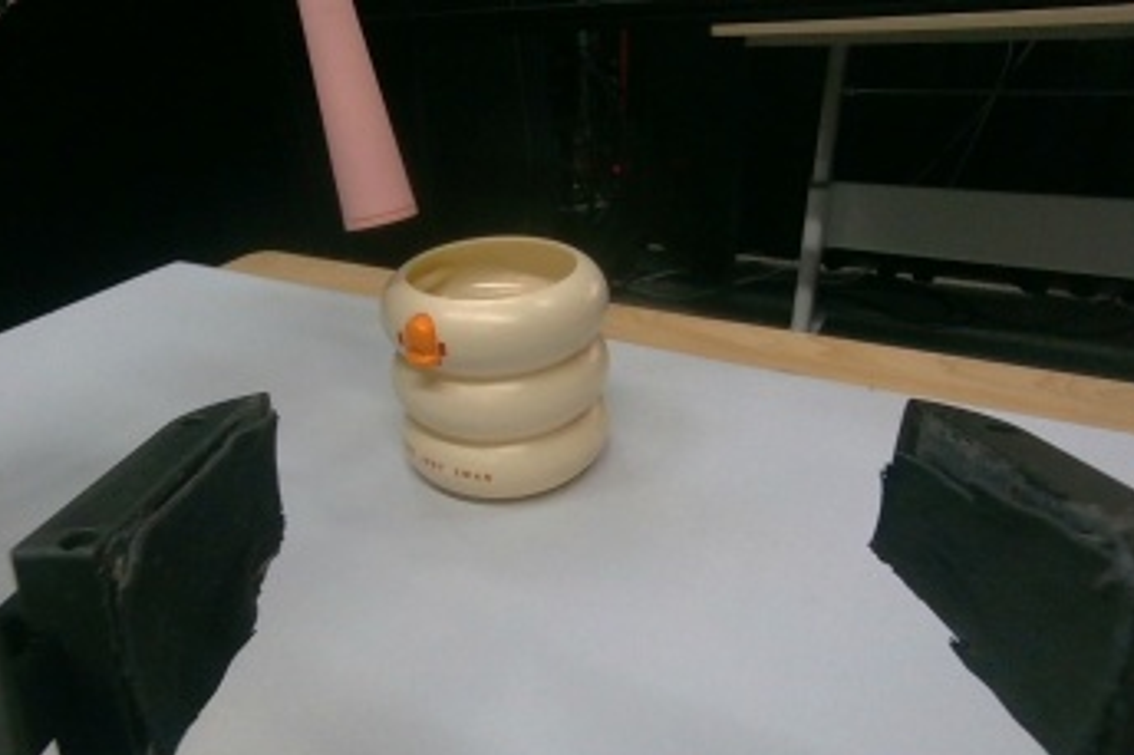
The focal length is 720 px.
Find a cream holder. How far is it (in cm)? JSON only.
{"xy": [525, 443], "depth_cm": 31.6}
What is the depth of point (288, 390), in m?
0.440
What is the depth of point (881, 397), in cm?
38.5
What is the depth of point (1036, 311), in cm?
179.4
